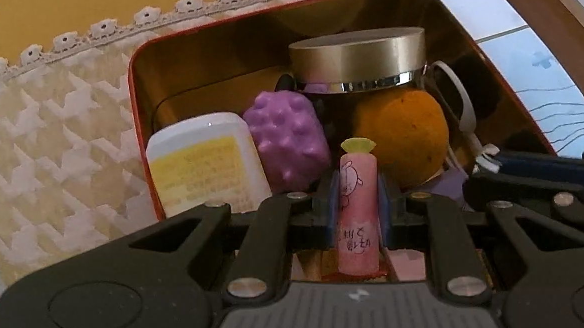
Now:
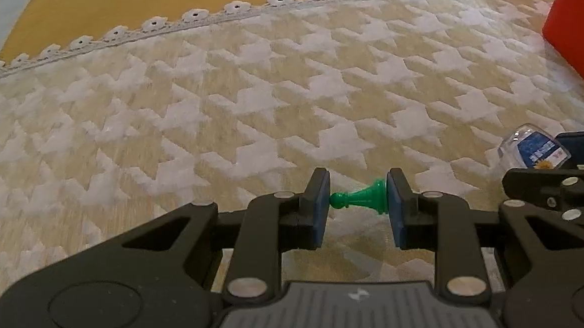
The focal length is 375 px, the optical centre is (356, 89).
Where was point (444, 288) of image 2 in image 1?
on the gripper
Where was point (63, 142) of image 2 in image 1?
out of view
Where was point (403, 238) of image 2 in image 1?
on the gripper
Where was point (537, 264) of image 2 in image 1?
on the gripper
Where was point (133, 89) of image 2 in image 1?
out of view
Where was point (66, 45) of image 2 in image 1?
out of view
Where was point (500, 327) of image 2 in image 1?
on the gripper
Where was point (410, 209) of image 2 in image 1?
on the gripper
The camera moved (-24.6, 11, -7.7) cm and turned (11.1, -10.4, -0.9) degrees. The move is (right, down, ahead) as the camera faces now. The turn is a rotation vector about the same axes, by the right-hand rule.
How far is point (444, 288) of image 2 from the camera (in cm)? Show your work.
Same point in image 1: it moves with the camera, so can't triangulate
Depth ≈ 5.8 cm
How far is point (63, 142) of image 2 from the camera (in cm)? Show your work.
Same point in image 1: out of view, so can't triangulate
Depth ≈ 18.0 cm
